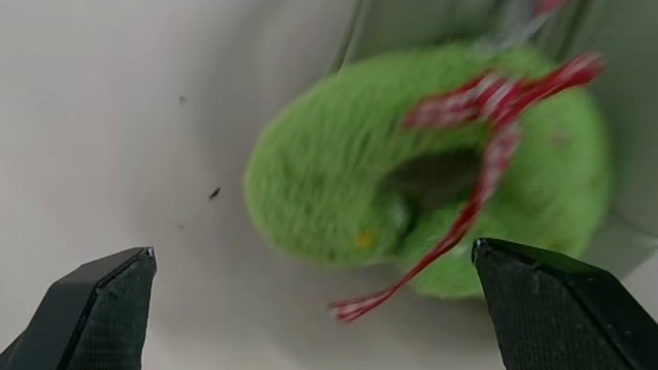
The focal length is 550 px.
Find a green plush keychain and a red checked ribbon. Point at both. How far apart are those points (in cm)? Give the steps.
Green plush keychain: pixel (420, 152), depth ≈ 11.9 cm
Red checked ribbon: pixel (493, 100), depth ≈ 10.9 cm
Difference across the image ≈ 1.5 cm
Depth difference = 11.9 - 10.9 = 1.0 cm
Straight-line distance = √(difference across the image² + depth difference²) = √(1.5² + 1.0²) = 1.8 cm
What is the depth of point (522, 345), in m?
0.085
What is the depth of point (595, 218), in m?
0.124
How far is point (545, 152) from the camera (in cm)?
11.4
